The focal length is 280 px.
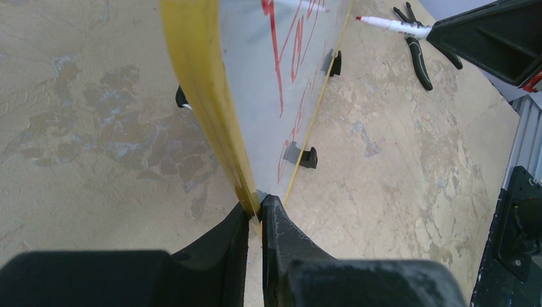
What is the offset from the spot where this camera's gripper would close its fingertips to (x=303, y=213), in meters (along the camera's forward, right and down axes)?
(0.167, 0.040, 0.042)

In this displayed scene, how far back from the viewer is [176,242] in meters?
0.256

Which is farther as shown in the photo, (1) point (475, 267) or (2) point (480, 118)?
(2) point (480, 118)

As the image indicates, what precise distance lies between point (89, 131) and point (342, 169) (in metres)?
0.281

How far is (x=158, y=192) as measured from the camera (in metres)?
0.261

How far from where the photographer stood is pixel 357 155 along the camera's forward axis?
368mm

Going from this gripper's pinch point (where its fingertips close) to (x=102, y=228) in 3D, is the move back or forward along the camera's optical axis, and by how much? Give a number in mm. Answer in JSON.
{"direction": "forward", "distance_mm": 88}

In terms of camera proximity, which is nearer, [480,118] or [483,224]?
[483,224]

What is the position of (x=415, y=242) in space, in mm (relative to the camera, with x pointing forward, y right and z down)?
(368, 189, 116)

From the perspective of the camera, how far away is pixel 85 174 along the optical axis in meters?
0.242

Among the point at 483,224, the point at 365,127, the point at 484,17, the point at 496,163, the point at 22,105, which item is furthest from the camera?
the point at 496,163

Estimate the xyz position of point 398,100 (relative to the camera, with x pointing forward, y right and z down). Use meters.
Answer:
(0.429, 0.194, -0.087)

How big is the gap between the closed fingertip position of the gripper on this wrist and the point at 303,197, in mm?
179

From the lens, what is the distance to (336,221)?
32.9 cm

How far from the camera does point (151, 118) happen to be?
10.86 inches

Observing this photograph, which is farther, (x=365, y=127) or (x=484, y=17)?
(x=365, y=127)

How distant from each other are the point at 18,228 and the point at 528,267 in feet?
2.128

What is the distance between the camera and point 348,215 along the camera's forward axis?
338 mm

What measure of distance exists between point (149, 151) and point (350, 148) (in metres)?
0.244

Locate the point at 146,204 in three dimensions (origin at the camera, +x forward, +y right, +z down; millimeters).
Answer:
(254, -120, 46)

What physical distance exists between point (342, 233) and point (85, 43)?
344 millimetres

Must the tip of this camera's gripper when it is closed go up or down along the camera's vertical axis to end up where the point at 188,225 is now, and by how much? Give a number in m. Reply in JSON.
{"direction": "down", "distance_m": 0.043}

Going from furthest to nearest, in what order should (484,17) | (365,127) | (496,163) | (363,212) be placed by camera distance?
(496,163) > (365,127) > (363,212) > (484,17)

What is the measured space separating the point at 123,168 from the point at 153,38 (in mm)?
148

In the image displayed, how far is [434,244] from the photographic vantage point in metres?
0.381

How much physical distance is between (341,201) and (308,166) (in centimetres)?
6.4

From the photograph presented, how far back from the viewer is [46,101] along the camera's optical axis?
24.4cm
